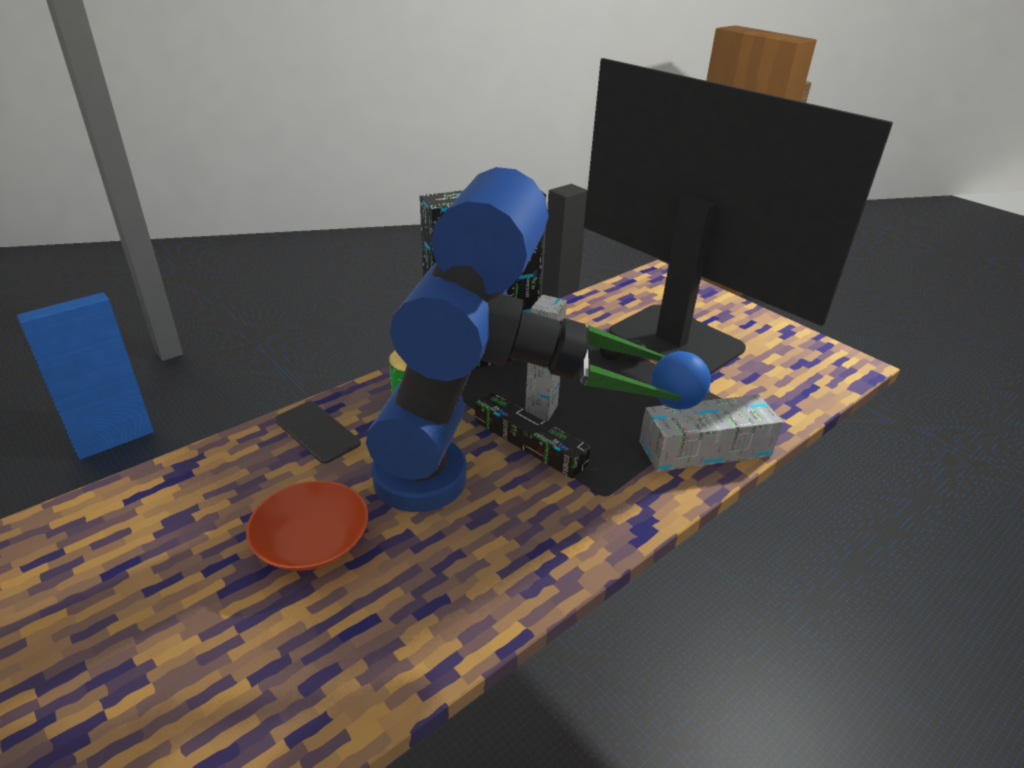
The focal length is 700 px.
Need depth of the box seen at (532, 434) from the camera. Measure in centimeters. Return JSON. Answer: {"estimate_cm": 102.3}
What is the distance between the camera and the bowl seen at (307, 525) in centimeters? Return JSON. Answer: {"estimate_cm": 91.2}
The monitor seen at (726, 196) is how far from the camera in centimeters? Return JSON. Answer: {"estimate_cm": 113.3}
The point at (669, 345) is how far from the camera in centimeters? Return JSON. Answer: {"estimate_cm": 129.8}
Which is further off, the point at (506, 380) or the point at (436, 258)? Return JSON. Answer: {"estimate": "point at (506, 380)"}
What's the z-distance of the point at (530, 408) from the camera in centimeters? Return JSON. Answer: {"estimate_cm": 111.0}
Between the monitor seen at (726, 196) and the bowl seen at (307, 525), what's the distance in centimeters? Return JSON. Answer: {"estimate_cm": 81.9}
